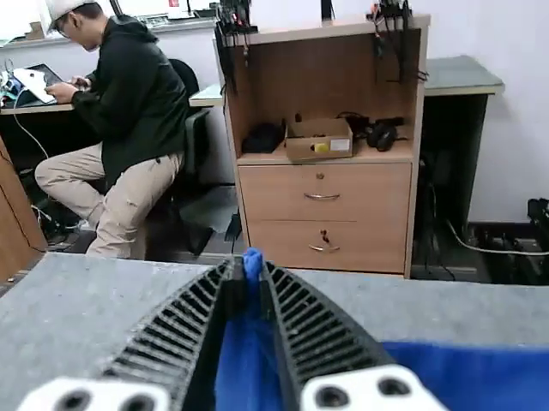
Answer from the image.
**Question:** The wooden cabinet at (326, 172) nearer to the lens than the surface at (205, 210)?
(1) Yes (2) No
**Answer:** (1) Yes

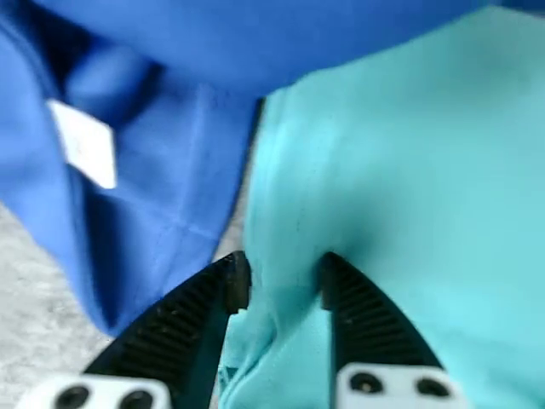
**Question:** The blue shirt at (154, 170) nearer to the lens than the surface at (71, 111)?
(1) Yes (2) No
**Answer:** (2) No

